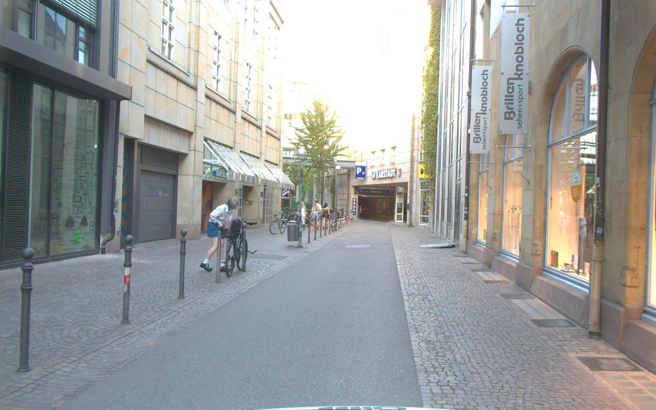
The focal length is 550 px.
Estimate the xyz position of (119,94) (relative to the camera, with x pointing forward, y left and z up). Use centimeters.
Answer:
(1355, 525, 251)

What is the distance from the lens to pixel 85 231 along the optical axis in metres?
14.2

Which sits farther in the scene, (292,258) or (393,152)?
(393,152)

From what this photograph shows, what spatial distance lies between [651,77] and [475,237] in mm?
11979

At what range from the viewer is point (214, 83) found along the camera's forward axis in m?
23.6

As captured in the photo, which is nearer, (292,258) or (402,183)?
(292,258)

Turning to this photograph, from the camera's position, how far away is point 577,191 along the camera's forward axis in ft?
27.5

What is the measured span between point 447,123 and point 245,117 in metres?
10.0

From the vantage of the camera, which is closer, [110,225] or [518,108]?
[518,108]

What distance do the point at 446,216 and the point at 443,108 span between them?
5838mm

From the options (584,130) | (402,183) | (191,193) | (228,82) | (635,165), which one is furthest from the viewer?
(402,183)

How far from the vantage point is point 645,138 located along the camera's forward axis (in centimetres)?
585

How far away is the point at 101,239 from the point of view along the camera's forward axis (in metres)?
14.2

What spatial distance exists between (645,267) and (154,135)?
50.1ft

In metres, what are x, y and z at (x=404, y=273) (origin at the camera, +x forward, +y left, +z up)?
(12.33, -1.59, -1.54)

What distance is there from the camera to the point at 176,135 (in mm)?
19524

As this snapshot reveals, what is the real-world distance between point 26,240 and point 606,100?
10824 millimetres

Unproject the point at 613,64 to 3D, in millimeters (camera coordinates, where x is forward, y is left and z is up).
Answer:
(6486, -3293, 1544)

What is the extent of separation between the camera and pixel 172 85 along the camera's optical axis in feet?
61.1

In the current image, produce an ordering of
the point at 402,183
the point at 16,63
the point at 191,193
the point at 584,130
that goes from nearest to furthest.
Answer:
the point at 584,130 → the point at 16,63 → the point at 191,193 → the point at 402,183

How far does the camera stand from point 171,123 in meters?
18.7

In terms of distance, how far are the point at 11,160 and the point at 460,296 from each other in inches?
347

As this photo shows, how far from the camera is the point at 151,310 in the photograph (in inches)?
310
